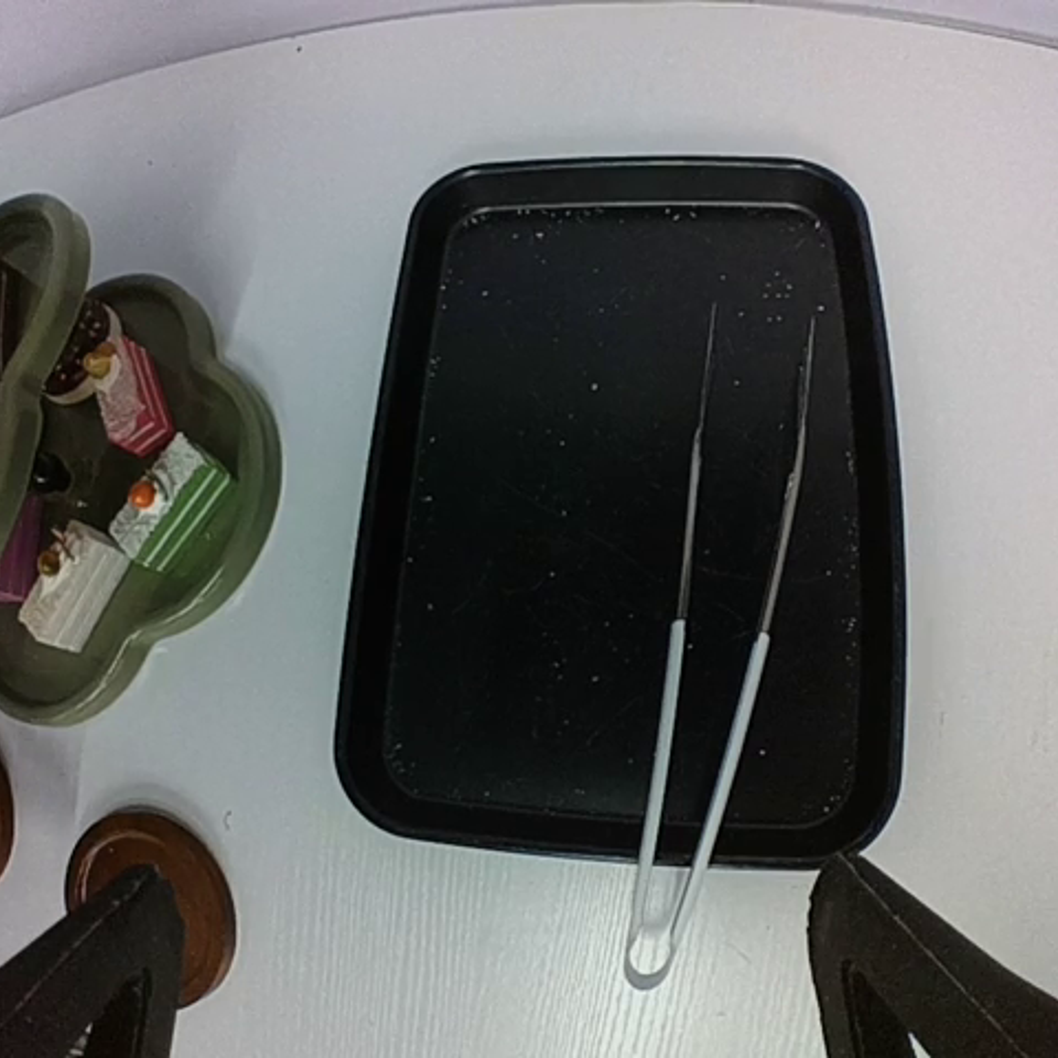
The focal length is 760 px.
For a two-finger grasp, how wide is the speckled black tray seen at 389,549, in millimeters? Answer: The speckled black tray seen at 389,549: about 241 millimeters.
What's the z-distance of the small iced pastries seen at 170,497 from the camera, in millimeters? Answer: Around 350 millimeters.
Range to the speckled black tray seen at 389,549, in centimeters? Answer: Maybe 35 centimeters.
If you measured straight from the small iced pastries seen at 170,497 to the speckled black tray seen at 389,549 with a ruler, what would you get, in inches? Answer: They're about 4 inches apart.
